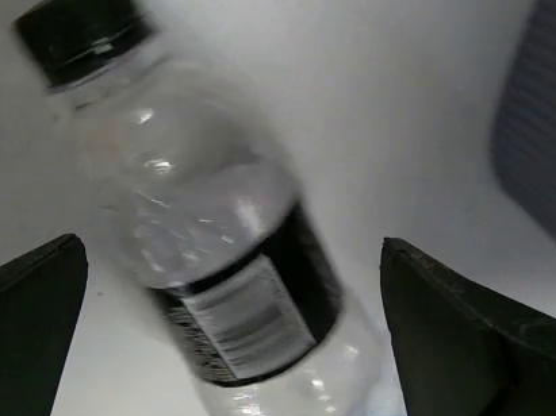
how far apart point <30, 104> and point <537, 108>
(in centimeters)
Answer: about 16.6cm
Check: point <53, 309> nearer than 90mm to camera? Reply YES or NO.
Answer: NO
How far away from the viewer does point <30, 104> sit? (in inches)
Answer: about 5.9in
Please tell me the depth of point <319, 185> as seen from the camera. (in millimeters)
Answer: about 200mm
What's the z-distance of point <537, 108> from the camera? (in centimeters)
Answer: about 18.7cm
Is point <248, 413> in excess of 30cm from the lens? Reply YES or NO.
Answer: NO
